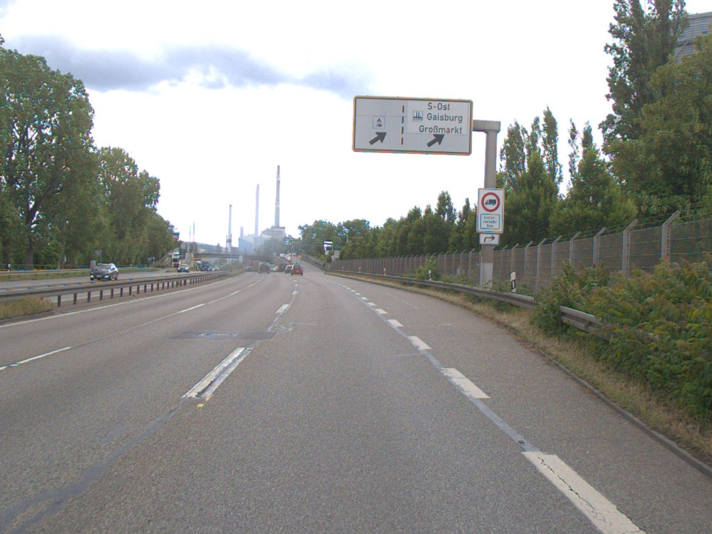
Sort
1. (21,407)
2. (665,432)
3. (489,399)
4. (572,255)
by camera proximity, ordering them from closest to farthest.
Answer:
(665,432), (21,407), (489,399), (572,255)

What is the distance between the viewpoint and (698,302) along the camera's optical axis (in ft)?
25.9

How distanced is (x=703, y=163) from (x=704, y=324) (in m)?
42.0

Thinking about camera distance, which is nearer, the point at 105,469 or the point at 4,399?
the point at 105,469

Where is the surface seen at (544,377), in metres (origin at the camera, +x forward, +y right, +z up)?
(11.70, 2.61, -1.46)

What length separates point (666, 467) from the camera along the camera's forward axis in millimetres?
6554

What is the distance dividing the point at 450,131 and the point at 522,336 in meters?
15.0

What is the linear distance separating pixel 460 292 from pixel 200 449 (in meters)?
33.2

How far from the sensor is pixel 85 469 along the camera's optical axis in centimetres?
648

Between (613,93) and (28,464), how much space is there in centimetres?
6653

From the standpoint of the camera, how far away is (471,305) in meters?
31.3

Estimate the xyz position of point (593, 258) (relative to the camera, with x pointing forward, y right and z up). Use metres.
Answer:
(18.34, 5.17, 0.18)

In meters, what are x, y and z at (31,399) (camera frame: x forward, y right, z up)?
(9.56, -3.64, -1.42)

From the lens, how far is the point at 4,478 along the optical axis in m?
6.19

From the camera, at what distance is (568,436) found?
762cm

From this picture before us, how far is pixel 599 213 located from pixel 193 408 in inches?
1046

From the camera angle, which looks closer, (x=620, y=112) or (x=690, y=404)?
(x=690, y=404)

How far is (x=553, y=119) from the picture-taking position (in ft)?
238

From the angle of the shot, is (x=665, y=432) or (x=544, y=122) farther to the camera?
(x=544, y=122)

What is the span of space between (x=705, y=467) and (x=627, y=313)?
5.30m

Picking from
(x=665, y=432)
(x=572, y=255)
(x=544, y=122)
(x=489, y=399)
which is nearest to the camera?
(x=665, y=432)

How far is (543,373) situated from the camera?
12.1 m

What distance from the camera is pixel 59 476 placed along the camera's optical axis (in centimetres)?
620
